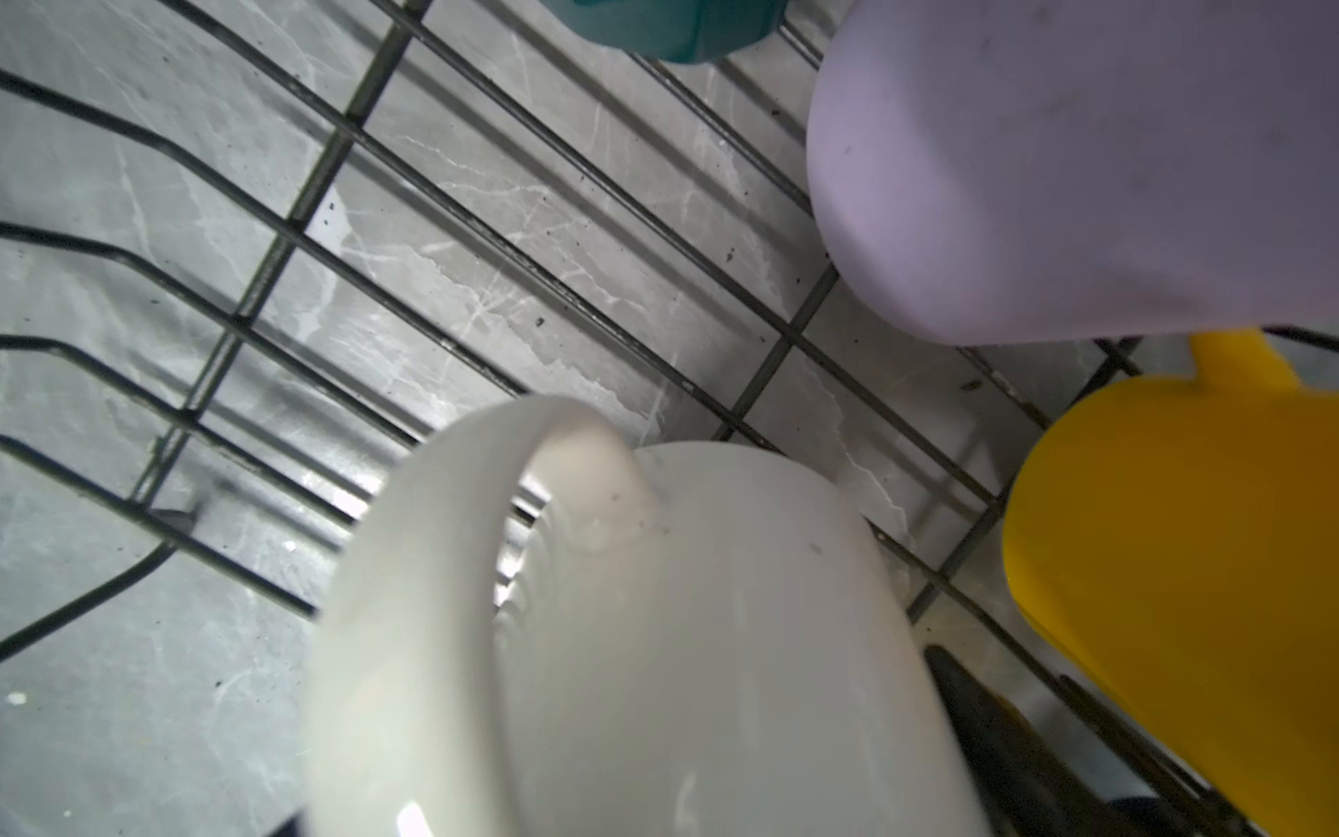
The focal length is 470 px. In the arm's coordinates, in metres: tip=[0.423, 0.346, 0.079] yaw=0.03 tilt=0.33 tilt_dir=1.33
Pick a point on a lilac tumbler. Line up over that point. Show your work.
Lilac tumbler: at (1072, 166)
Where the gripper would land: (679, 544)
Gap right in the image ≈ 0.045 m
Gap up in the image ≈ 0.082 m
Image right, in the arm's axes = (cos(yaw), sin(yaw)) = (cos(0.03), sin(0.03)) = (1.000, 0.030)
Image up, in the arm's axes = (-sin(yaw), cos(yaw)) = (-0.030, 1.000)
Move = gap right · image right + gap up · image up = 0.045 · (1.000, 0.030) + 0.082 · (-0.030, 1.000) = (0.043, 0.083) m
Target = tip + move = (0.423, 0.346) + (0.043, 0.083) = (0.466, 0.429) m
Length of the move = √(0.043² + 0.083²) = 0.093 m
Lined up before the move (within 0.02 m)? 0.093 ≥ 0.02, so no
